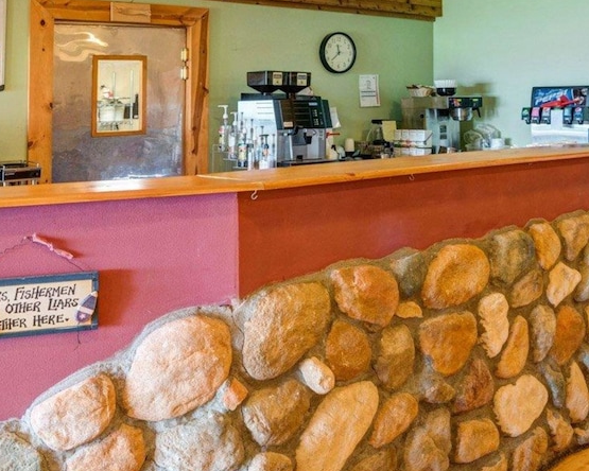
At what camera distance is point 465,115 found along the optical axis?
18.9 feet

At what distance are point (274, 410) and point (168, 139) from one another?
323 cm

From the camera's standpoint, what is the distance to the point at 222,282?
1.85m

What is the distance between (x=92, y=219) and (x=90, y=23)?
3.06 meters

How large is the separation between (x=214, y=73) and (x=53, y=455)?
3666mm

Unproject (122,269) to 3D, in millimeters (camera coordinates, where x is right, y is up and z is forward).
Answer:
(-377, -76, 1740)

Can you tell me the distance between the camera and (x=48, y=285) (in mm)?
1650

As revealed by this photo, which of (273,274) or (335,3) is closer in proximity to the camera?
(273,274)

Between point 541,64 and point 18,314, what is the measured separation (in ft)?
15.9

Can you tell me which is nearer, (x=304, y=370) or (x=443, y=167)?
(x=304, y=370)

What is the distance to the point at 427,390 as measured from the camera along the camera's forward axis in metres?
2.28

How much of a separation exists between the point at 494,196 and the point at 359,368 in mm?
890

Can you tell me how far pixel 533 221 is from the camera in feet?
9.24

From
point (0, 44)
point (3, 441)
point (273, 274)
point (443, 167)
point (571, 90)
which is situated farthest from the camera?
point (571, 90)

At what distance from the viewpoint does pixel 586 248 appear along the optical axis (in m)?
3.02

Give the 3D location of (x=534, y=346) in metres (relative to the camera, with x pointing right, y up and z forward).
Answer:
(0.82, -0.38, 2.71)

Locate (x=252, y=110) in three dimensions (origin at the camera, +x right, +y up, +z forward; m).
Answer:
(-0.25, 0.73, 4.79)

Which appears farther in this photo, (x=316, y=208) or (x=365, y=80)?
(x=365, y=80)

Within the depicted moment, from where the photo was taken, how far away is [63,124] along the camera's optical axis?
14.4 feet

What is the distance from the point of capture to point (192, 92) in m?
4.86

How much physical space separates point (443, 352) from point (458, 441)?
319 mm

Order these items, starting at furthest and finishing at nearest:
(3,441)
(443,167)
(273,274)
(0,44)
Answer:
(0,44) → (443,167) → (273,274) → (3,441)

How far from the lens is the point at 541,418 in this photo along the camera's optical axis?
2784 millimetres
